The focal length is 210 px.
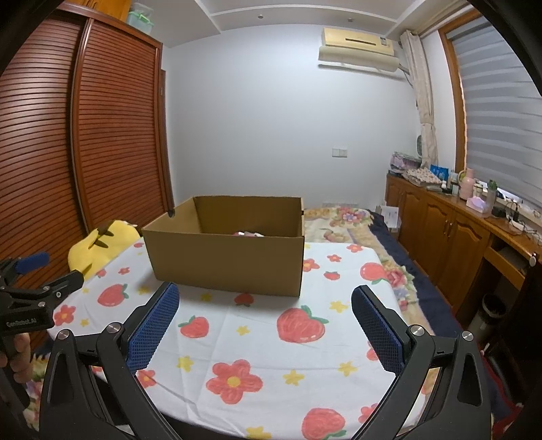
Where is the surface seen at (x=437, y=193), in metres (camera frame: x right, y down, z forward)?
(1.337, -0.237, 1.206)

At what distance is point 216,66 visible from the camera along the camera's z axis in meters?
1.795

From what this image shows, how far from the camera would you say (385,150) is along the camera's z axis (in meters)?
1.938

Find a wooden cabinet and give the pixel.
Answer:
(451, 233)

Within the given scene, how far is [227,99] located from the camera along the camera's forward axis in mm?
1943

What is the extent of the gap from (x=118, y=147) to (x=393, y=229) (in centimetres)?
233.0

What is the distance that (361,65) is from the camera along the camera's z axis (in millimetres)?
1584

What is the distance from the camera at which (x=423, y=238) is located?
133.6 centimetres

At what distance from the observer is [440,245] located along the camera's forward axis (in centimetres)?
110.0

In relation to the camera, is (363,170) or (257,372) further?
(363,170)

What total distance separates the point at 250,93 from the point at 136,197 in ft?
5.269

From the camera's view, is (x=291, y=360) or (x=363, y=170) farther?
(x=363, y=170)

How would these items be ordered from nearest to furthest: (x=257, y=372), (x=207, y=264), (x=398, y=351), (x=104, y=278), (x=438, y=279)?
(x=398, y=351) → (x=257, y=372) → (x=207, y=264) → (x=104, y=278) → (x=438, y=279)

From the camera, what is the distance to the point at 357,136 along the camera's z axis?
1.939m

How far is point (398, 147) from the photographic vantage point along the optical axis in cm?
189.5

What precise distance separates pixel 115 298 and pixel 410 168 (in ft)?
7.697

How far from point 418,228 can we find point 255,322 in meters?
1.736

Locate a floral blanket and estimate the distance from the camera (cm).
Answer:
[352, 223], 133.1 cm

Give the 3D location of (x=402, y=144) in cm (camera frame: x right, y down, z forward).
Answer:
(155.9, -90.7, 186.8)

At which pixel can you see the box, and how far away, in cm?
[230, 260], 34.2 cm
